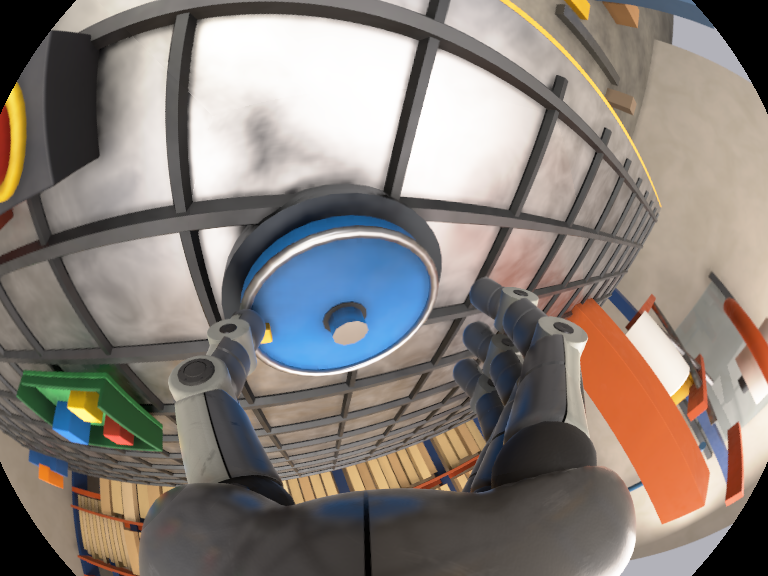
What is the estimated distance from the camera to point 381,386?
0.395m

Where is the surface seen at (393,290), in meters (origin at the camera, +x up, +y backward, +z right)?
(-0.002, -0.196, 0.007)

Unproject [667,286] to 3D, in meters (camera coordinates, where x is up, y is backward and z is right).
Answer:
(0.013, -1.245, 2.545)

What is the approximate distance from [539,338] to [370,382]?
298mm

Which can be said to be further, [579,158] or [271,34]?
[579,158]

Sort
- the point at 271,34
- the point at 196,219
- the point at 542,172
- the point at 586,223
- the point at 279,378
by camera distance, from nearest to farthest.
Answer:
the point at 271,34 < the point at 196,219 < the point at 542,172 < the point at 279,378 < the point at 586,223

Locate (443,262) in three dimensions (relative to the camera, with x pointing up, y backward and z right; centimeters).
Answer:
(2.5, -24.7, 5.9)

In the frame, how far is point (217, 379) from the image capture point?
0.081 metres

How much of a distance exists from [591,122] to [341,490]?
2742mm

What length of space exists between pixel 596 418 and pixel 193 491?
3.405 metres

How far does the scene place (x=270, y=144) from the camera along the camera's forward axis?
121 millimetres

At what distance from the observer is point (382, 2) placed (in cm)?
7.2

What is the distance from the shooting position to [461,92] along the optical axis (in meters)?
0.135

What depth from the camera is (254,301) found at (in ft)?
0.498

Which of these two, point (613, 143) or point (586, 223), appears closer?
point (613, 143)

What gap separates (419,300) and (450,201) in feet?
0.288

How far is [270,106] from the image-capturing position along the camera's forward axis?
10.6 cm

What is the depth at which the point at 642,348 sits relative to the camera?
788 millimetres

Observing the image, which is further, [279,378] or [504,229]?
[279,378]

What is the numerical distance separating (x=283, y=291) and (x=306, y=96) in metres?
0.121

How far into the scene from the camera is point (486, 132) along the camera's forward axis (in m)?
0.164

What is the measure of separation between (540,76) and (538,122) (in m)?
0.046

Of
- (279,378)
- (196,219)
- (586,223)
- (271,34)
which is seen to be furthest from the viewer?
(586,223)
